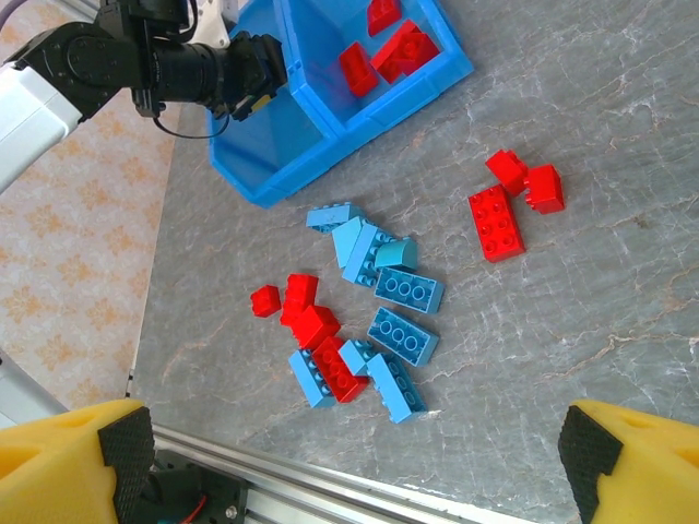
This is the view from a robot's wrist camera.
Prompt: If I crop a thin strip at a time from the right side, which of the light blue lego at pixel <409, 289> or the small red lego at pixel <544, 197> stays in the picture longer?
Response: the light blue lego

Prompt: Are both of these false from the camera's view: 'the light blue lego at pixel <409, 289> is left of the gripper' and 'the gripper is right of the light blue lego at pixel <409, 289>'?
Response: yes

